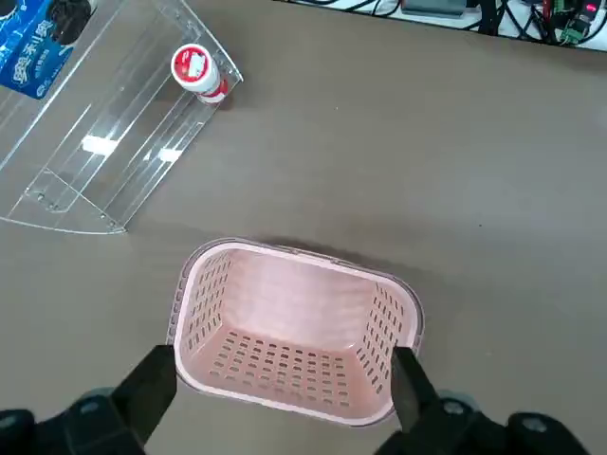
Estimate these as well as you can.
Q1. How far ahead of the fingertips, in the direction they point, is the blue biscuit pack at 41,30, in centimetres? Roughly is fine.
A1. about 21 centimetres

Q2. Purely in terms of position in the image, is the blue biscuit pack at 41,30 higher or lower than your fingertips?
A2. higher

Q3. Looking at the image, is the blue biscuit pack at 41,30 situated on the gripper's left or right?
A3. left

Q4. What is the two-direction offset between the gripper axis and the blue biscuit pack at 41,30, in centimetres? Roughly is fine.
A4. 24 centimetres left, 21 centimetres up

